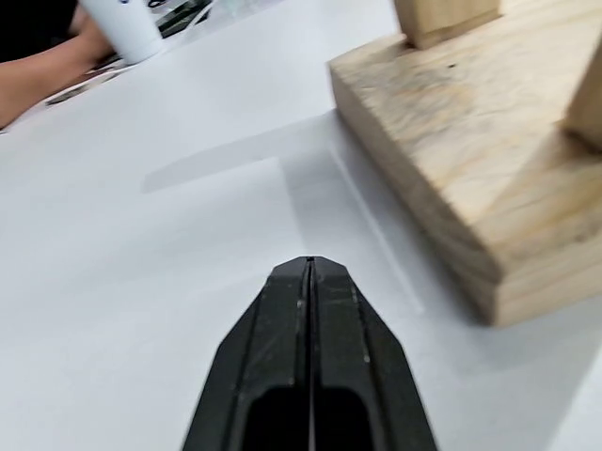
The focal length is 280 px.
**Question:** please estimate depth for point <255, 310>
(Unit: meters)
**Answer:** 0.067

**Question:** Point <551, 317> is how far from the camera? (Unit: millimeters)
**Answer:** 82

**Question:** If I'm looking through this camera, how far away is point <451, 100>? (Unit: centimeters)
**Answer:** 11.1

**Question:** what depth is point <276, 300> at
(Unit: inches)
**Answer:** 2.7

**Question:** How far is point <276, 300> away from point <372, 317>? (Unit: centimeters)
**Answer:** 2.3

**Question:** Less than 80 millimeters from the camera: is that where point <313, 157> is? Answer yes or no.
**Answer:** no

